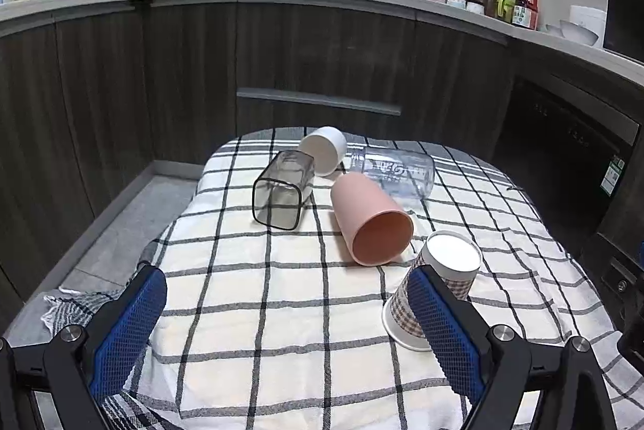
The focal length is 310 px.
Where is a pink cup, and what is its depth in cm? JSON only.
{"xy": [376, 230], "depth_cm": 34.4}
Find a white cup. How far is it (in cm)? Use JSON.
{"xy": [325, 145], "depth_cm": 46.5}
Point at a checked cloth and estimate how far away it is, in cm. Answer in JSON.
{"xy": [269, 382], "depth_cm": 20.8}
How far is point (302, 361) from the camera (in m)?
0.227
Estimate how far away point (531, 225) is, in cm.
39.7
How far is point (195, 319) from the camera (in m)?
0.255
